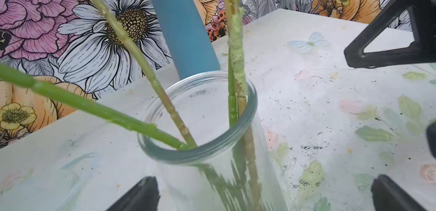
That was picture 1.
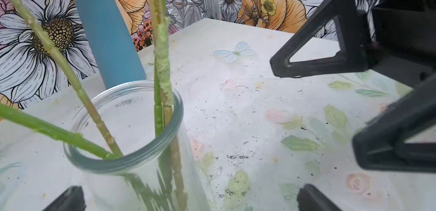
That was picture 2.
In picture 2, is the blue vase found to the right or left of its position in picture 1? left
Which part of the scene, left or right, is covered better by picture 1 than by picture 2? left
